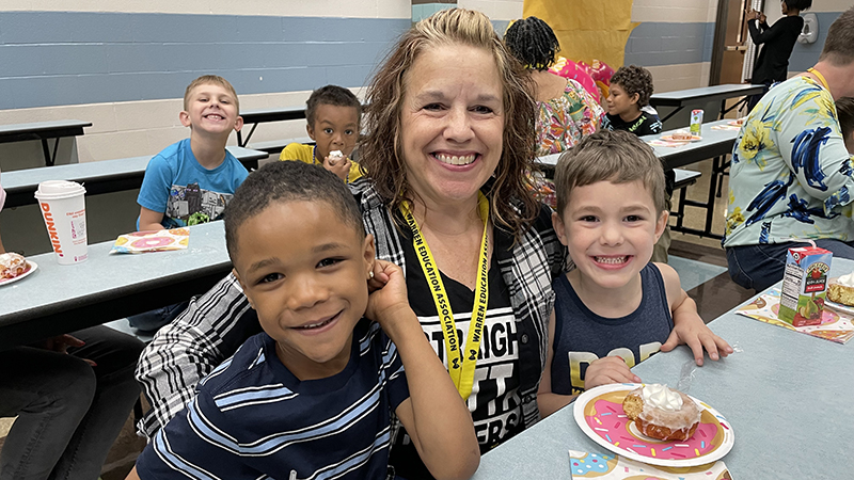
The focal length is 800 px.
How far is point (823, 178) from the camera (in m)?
1.650
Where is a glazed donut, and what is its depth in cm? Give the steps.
Position in the image: (662, 412)
Edge pixels: (623, 400), (697, 425)
Span in pixels = sqrt((697 - 623)**2 + (425 - 400)**2) = 78 px
True span ~ 8.4 cm
Distance from the camera = focal length * true span / span in pixels = 800 * 8.4 / 78 = 86.2 cm
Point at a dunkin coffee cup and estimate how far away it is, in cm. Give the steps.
Position in the image: (64, 219)
Edge pixels: (56, 180), (74, 262)
Span in pixels = sqrt((74 - 56)**2 + (262 - 180)**2) = 84 px
True span ~ 14.3 cm
Distance from the camera = focal length * true span / span in pixels = 800 * 14.3 / 84 = 136.2 cm
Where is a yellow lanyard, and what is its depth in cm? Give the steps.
Position in the image: (443, 307)
Edge pixels: (469, 395), (477, 192)
Span in pixels = sqrt((477 - 469)**2 + (395 - 192)**2) = 203 px
True span ~ 25.7 cm
Distance from the camera = focal length * true span / span in pixels = 800 * 25.7 / 203 = 101.3 cm
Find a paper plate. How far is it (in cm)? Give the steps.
Position in the image: (644, 447)
Edge pixels: (573, 411), (729, 449)
Span in pixels = sqrt((729 - 573)**2 + (449 - 411)**2) = 161 px
True span ~ 17.5 cm
Distance from the camera = focal length * true span / span in pixels = 800 * 17.5 / 161 = 87.0 cm
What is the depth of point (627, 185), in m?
1.105
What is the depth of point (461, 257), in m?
1.080
